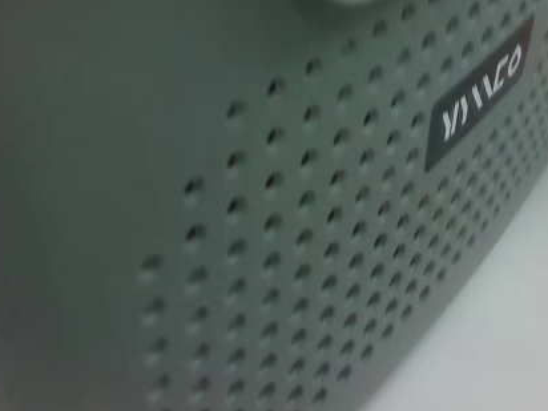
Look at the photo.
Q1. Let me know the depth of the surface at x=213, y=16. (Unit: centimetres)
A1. 11.6 centimetres

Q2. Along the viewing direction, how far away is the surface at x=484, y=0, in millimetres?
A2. 192 millimetres

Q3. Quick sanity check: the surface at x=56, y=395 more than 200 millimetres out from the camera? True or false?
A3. false

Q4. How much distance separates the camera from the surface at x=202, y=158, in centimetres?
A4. 13.1 centimetres

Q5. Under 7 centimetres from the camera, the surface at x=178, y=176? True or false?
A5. false

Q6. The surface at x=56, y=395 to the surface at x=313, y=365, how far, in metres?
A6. 0.085 metres

